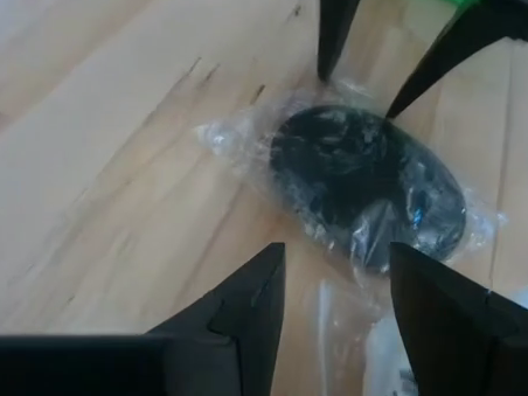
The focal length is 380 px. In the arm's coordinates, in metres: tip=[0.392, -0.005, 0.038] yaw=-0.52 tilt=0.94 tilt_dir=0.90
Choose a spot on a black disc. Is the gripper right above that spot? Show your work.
Black disc: pixel (369, 188)
Going straight down, the gripper lands at: (308, 308)
Error right in the image ≈ 0.027 m
Error up in the image ≈ 0.055 m
Image right, in the arm's axes = (cos(yaw), sin(yaw)) = (cos(-0.52), sin(-0.52)) = (0.868, -0.497)
Image up, in the arm's axes = (-sin(yaw), cos(yaw)) = (0.497, 0.868)
Move = error right × image right + error up × image up = 0.027 × (0.868, -0.497) + 0.055 × (0.497, 0.868) = (0.051, 0.034) m
Goal = tip + move = (0.392, -0.005) + (0.051, 0.034) = (0.443, 0.029) m
Distance to move = √(0.051² + 0.034²) = 0.061 m
Lined up (within 0.02 m)? 0.061 ≥ 0.02, so no
